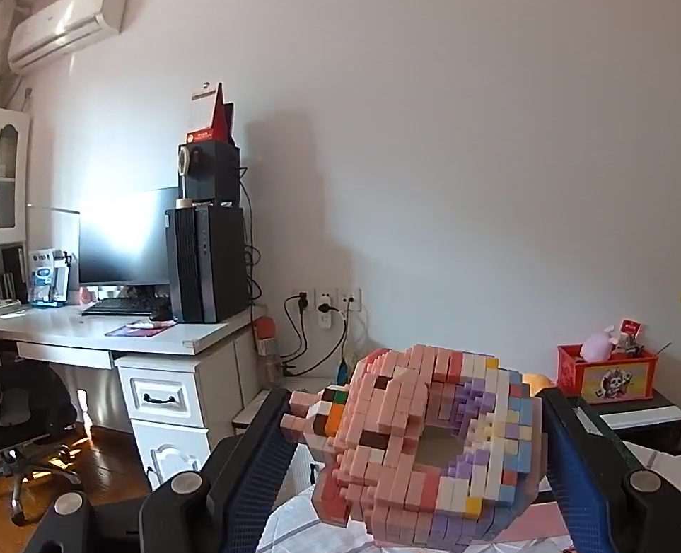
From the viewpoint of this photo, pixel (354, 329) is 5.2 ft away.
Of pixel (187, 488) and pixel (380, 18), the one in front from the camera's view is pixel (187, 488).
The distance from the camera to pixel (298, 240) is 5.3 ft.
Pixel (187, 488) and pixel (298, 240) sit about 5.1 ft from each other.
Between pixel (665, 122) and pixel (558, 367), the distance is 3.5 ft.
